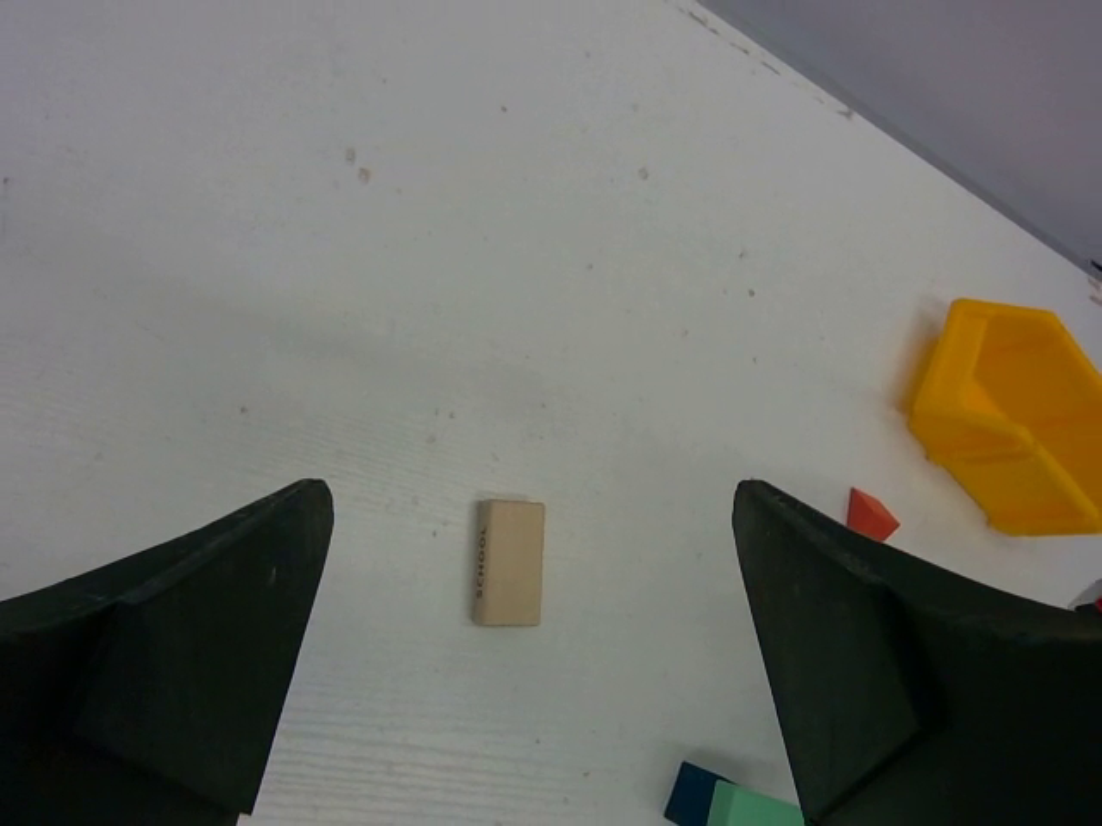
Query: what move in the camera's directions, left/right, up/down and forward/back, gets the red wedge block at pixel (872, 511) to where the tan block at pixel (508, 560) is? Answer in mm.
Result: left 241, down 2 and back 144
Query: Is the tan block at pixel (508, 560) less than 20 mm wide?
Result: Nope.
